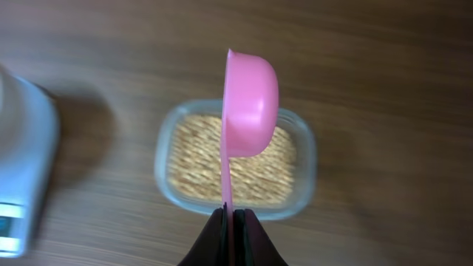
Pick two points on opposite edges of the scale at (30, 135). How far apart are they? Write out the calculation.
Real span: about 19.9 cm
Opposite edges: (29, 83), (29, 241)
Apparent span = 241 - 83 = 158 px
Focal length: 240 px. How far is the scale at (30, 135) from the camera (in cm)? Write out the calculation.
Distance from the camera = focal length * real span / apparent span = 240 * 19.9 / 158 = 30.2 cm
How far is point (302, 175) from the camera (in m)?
0.253
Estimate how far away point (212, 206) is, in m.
0.240
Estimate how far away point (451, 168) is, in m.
0.323
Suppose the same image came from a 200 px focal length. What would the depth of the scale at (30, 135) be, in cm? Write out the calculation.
Distance from the camera = focal length * real span / apparent span = 200 * 19.9 / 158 = 25.2 cm
